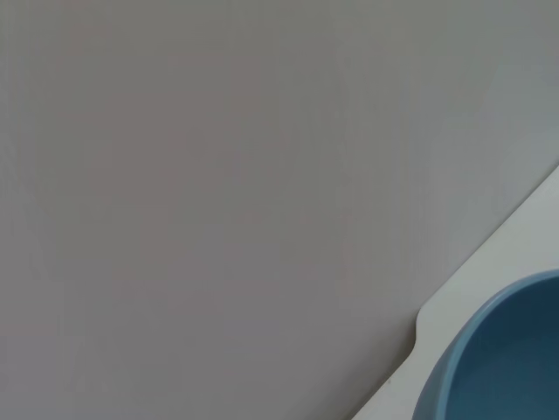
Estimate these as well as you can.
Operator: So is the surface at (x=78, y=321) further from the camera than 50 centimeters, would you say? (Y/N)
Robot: N
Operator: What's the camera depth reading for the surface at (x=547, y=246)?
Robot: 50.9 centimeters
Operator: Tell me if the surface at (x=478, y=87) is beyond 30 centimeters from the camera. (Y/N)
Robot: Y
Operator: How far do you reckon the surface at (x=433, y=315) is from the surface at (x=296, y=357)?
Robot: 15.2 centimeters
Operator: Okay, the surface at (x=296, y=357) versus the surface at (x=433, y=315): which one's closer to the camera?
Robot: The surface at (x=296, y=357)
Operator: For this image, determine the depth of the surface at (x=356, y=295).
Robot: 42.2 centimeters
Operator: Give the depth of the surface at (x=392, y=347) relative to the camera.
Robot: 46.5 centimeters
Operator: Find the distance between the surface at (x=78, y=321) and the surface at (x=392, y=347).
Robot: 28.6 centimeters
